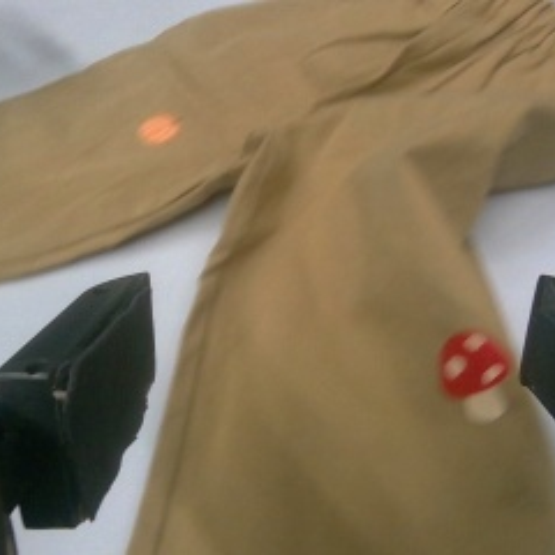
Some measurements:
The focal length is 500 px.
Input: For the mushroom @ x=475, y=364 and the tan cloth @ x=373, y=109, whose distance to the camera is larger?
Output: The tan cloth
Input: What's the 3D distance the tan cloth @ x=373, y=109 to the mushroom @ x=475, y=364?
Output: Approximately 0.157 m
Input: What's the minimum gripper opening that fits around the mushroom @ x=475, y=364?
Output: Approximately 0.020 m
